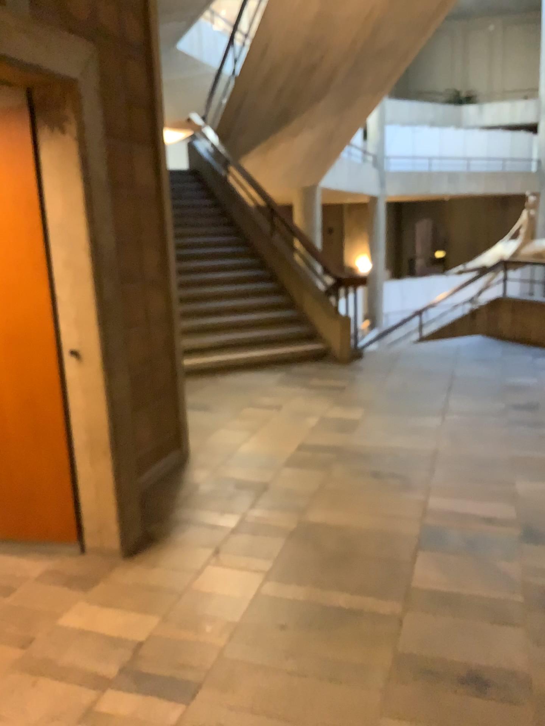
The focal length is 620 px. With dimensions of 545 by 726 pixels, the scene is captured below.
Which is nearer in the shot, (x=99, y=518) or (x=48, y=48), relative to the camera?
(x=48, y=48)

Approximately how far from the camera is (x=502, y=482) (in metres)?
3.48

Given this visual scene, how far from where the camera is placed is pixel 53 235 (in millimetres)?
2607

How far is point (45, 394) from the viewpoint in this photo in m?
2.79

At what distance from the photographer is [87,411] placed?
9.06 feet

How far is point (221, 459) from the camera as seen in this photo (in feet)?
13.1

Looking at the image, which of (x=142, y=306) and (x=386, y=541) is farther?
(x=142, y=306)

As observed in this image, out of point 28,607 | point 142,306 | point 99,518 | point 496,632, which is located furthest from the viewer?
point 142,306

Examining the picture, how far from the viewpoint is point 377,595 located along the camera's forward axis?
250 centimetres

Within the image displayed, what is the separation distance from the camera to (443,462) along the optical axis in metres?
3.79

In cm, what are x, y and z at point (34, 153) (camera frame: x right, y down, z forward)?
(-97, -83, 253)

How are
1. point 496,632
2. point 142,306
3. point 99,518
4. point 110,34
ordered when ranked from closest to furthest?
point 496,632, point 99,518, point 110,34, point 142,306

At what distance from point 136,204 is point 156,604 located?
6.90 feet

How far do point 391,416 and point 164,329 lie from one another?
1910mm

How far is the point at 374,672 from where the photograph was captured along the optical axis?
6.83ft

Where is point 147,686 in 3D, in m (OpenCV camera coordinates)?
(-0.42, 1.11, 2.07)

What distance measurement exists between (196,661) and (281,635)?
1.06ft

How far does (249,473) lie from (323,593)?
130cm

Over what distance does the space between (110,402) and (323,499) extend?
1.33 metres

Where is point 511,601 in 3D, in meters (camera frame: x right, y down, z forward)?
(0.94, 0.97, 2.43)

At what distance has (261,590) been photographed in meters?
2.58

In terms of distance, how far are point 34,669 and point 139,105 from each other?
9.23ft

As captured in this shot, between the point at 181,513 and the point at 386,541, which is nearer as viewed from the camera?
the point at 386,541
